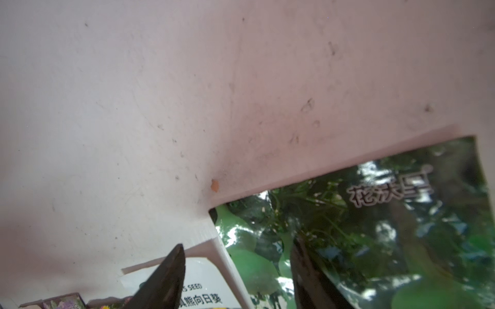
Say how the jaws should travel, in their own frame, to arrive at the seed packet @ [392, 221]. Right 6.9cm, up 2.7cm and back 0.4cm.
